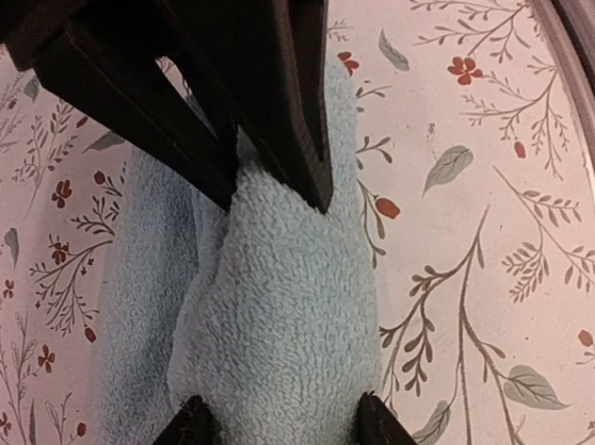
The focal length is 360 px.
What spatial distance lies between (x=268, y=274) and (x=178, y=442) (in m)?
0.044

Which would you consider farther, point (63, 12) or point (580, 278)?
point (580, 278)

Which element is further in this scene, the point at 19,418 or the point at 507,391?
the point at 19,418

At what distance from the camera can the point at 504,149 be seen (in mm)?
143

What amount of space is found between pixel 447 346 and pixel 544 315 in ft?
0.144

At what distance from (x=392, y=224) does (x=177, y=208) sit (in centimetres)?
8.9

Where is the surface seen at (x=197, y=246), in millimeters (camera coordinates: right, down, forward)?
(-39, 9, 139)

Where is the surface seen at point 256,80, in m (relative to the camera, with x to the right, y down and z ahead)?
(-0.008, -0.028, 0.067)

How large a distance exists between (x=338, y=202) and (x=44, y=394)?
17.7 centimetres

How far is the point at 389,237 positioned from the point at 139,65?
0.356 ft

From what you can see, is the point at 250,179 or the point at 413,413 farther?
the point at 413,413

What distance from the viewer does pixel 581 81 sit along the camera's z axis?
147 millimetres

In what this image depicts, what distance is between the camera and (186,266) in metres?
0.139

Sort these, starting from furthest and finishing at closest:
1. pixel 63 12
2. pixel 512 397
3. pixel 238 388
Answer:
pixel 512 397
pixel 238 388
pixel 63 12

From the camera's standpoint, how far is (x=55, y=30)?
58 mm

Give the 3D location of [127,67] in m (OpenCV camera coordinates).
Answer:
(-0.036, -0.034, 0.067)

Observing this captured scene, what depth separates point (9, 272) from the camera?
6.70 inches

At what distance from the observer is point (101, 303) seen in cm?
15.3

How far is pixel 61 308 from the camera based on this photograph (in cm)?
15.6

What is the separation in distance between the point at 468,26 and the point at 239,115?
0.545 ft

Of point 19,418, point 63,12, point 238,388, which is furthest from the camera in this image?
point 19,418

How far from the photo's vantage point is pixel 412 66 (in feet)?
0.537

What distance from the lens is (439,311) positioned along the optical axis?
12.9cm
